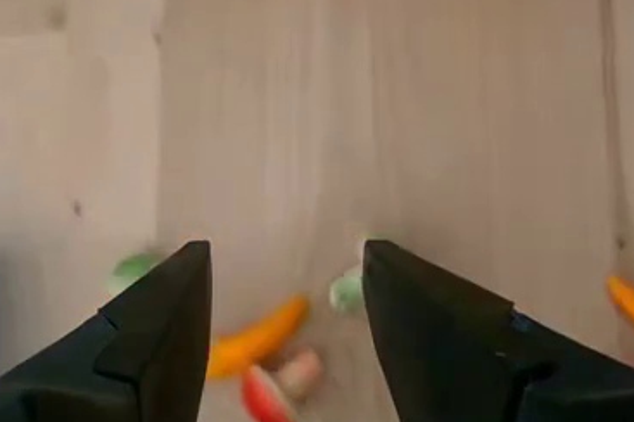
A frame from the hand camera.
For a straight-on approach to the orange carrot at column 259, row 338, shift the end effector 0.2 cm left and 8.0 cm down.
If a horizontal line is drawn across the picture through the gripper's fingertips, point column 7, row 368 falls below it.
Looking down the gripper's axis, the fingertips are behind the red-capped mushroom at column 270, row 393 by 7.5 cm.
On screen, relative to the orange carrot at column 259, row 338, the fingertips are higher.
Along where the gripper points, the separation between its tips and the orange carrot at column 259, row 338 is 9.1 cm.
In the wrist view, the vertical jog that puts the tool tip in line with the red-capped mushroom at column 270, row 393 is 9.4 cm down.
